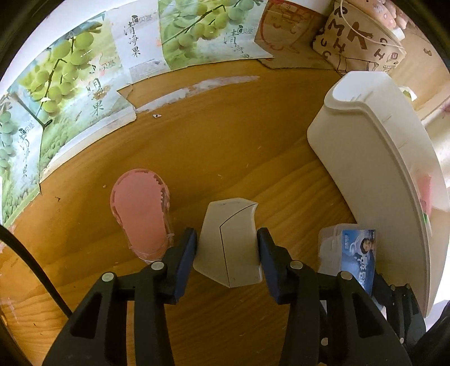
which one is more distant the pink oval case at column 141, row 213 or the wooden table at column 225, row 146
wooden table
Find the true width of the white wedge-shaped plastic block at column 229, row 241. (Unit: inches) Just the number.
1.5
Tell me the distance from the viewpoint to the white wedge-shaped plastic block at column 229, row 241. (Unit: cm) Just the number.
10.5
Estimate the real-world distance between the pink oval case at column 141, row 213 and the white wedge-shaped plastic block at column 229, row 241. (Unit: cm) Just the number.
6.4
